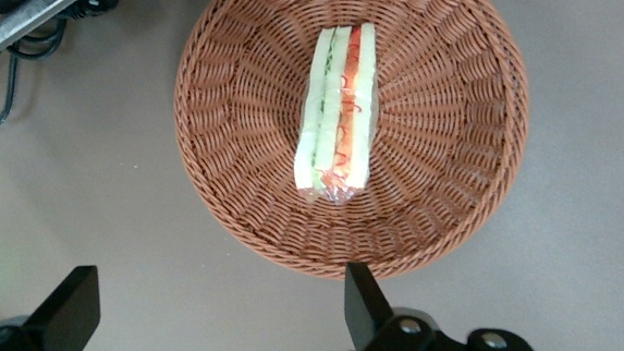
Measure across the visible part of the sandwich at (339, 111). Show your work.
Actual size ≈ 5.4 cm
Edges: (304, 107), (375, 116)
Size in pixels = √((375 − 304)² + (116 − 107)²) = 72 px
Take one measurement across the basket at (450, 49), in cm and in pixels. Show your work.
Actual size ≈ 29.1 cm
Edges: (174, 107), (527, 107)
Size in pixels = 527 − 174 = 353 px
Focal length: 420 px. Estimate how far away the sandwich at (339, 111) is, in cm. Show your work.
Distance from the camera = focal length × actual size / size in pixels = 420 × 5.4 / 72 = 31.5 cm
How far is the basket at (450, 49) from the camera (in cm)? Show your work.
Distance from the camera = focal length × actual size / size in pixels = 420 × 29.1 / 353 = 34.6 cm
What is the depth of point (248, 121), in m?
0.413
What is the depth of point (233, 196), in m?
0.408
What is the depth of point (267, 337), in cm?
48.0
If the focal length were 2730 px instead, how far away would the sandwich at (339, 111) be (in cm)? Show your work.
Distance from the camera = focal length × actual size / size in pixels = 2730 × 5.4 / 72 = 204.8 cm
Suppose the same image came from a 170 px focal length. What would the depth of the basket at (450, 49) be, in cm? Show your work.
Distance from the camera = focal length × actual size / size in pixels = 170 × 29.1 / 353 = 14.0 cm
